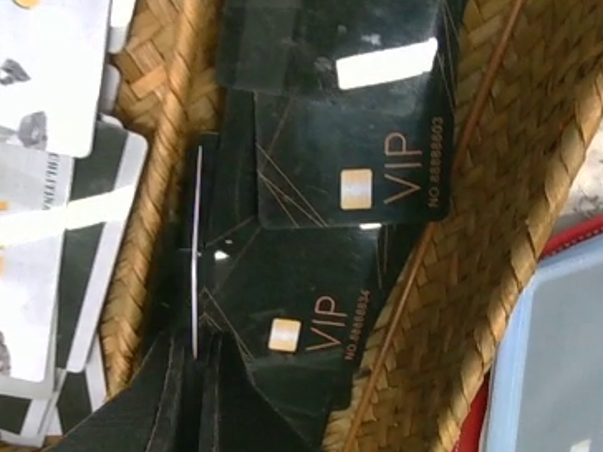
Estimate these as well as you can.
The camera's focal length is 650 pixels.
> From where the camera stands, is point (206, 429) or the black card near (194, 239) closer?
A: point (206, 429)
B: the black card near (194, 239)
A
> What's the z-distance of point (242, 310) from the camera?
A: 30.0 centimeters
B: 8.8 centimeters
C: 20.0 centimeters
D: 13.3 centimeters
C
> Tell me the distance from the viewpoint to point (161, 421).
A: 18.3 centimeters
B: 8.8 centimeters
B
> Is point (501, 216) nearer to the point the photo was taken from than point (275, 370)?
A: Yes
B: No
A
